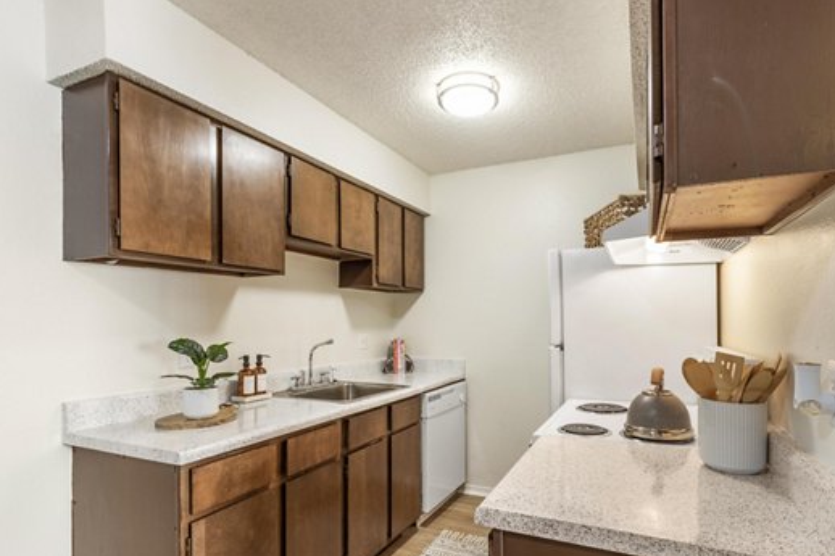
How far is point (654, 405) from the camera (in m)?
1.405
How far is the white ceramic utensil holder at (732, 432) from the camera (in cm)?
104.2
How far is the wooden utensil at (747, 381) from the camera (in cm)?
104.7
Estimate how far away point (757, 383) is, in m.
1.032
